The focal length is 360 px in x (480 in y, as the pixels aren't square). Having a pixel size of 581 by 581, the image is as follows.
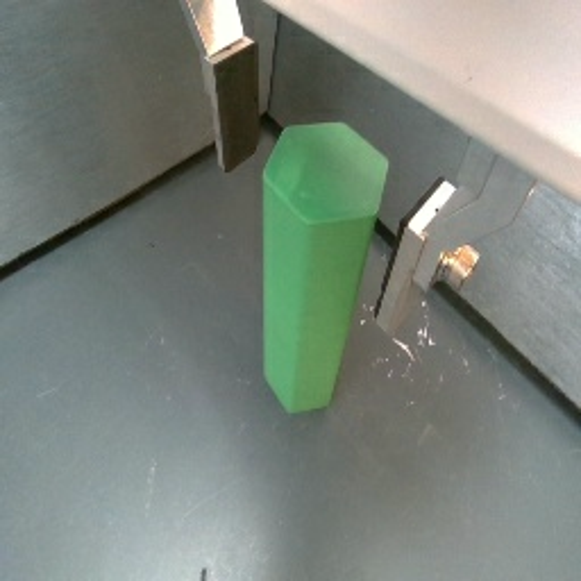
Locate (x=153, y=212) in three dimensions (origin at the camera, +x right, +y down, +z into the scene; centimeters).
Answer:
(-8.9, -4.2, 24.3)

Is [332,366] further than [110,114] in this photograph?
No

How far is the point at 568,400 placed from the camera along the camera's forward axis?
0.610ft

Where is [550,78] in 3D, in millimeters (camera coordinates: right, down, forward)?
(44, -26, 57)

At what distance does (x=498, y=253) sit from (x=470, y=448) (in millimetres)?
83

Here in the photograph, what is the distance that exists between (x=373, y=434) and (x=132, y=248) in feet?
0.550

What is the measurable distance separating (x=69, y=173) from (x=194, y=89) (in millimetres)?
96

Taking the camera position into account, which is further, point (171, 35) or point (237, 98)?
point (171, 35)

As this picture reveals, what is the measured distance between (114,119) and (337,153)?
7.08 inches

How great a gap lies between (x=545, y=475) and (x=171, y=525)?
177mm

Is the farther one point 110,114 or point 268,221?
point 110,114

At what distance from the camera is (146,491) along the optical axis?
0.525 ft

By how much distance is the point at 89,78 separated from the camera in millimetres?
222

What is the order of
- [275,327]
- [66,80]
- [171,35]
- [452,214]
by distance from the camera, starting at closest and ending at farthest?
[452,214]
[275,327]
[66,80]
[171,35]

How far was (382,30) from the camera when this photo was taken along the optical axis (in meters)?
0.069

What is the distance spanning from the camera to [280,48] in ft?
0.914

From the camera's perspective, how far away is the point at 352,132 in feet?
0.399

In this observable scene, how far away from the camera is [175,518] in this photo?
15.5cm

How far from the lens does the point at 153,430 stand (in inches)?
6.82

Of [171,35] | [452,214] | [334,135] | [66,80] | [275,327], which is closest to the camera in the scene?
[452,214]

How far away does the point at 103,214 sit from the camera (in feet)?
0.787

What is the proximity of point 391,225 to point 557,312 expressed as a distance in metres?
0.095

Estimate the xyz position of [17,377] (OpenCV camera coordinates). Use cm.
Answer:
(-13.8, 3.3, 18.3)
